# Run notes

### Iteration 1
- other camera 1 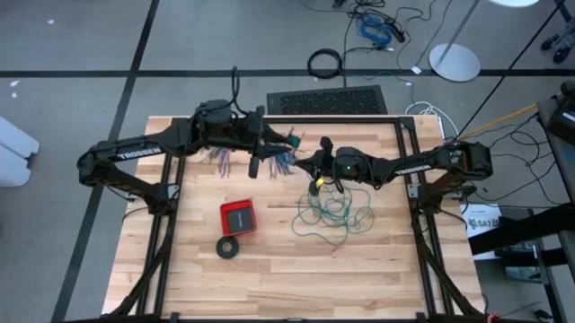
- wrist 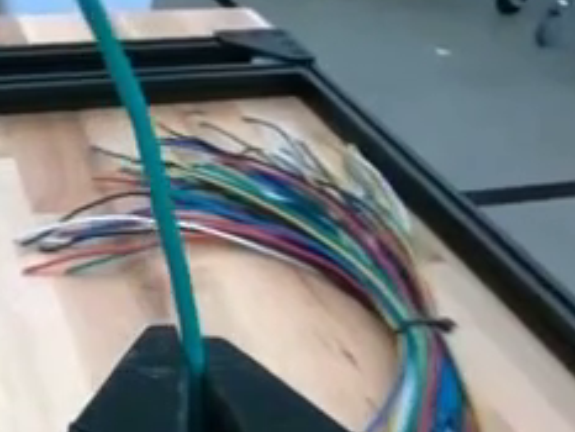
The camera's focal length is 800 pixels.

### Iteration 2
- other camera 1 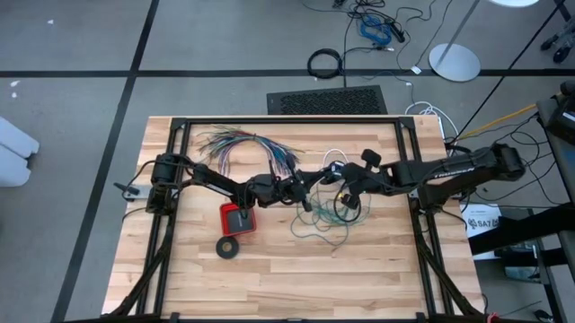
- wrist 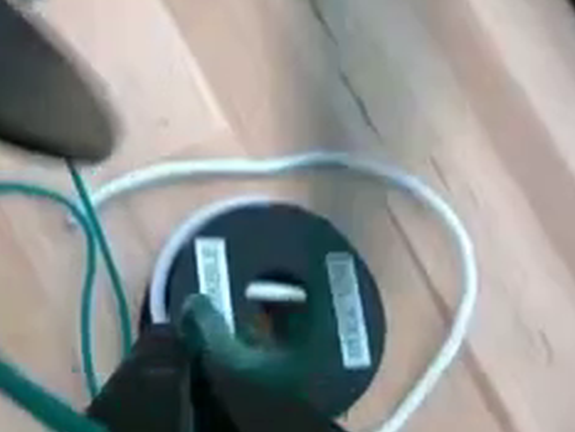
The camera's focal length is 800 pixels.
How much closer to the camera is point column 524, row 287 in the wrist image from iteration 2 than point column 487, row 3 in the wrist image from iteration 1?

3.15 m

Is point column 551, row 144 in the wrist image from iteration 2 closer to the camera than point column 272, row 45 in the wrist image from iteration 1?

yes

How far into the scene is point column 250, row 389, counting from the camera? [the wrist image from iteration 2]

0.09 m

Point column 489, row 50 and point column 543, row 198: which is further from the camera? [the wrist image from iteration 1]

point column 489, row 50

